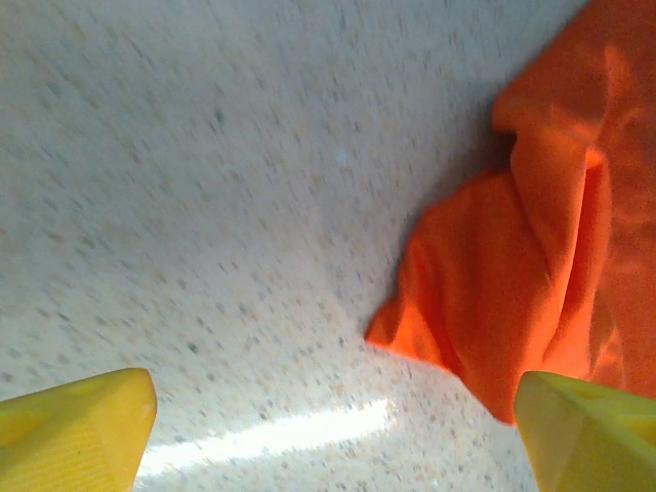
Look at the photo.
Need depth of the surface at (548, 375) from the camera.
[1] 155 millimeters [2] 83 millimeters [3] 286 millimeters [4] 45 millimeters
2

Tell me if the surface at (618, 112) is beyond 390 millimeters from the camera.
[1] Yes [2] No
2

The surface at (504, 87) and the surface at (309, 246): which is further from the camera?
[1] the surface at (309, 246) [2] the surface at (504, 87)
2

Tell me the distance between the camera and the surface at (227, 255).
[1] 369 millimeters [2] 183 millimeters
2

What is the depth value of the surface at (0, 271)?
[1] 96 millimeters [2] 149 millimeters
2

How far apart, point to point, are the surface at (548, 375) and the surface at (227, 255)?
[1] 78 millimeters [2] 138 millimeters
2

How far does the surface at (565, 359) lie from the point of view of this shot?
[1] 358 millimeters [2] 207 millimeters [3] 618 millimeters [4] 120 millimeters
2

